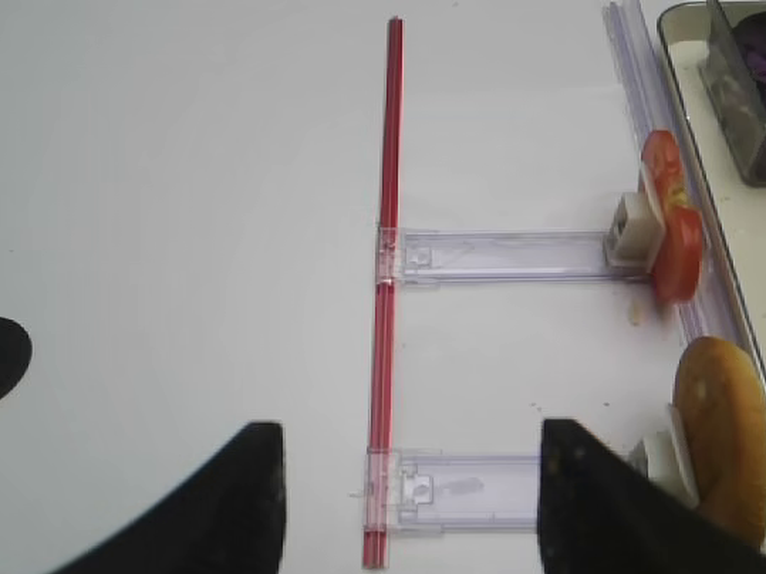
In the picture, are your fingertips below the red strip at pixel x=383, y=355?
yes

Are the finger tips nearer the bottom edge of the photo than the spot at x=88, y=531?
no

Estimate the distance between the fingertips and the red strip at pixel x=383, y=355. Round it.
approx 25 centimetres

